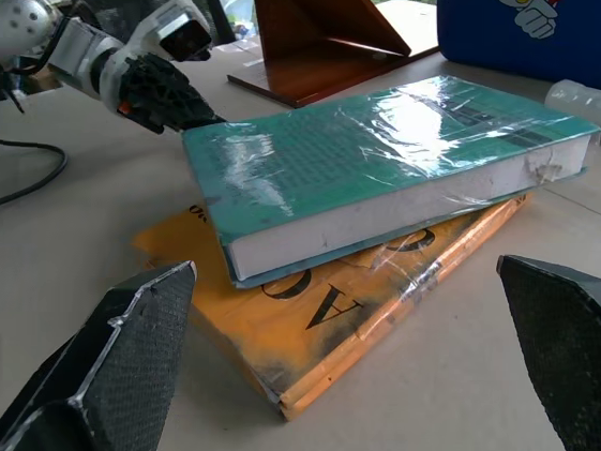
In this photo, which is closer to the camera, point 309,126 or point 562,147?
point 562,147

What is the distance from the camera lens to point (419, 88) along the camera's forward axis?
34.7 cm

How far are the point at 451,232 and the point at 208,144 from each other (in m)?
0.172

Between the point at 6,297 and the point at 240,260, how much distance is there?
18.6 cm

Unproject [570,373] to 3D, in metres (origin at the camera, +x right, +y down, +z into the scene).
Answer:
(0.048, 0.026, 0.074)

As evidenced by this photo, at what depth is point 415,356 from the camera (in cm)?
21.0

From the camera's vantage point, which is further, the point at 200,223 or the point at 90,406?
the point at 200,223

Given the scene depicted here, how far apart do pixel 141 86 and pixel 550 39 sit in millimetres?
396

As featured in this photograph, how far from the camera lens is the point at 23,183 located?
0.413 metres

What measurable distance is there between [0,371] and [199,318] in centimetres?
12.0

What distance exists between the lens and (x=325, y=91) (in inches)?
19.10

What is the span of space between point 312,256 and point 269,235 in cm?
3.0

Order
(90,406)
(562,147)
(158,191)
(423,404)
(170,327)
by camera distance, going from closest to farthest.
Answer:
(90,406) < (170,327) < (423,404) < (562,147) < (158,191)

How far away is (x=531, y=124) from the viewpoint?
0.270 m

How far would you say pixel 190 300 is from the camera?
0.101m

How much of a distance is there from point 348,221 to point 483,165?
0.086 m

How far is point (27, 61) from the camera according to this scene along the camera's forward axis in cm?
37.7

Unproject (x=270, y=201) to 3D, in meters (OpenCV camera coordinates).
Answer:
(-0.016, -0.012, 0.224)

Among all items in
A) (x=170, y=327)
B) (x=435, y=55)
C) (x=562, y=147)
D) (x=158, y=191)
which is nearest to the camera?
(x=170, y=327)

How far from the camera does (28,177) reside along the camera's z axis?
424mm

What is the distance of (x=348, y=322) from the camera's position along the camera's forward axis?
20.0 cm

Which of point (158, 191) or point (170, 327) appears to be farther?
point (158, 191)

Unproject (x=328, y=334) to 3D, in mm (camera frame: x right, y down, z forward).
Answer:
(13, 51, 196)
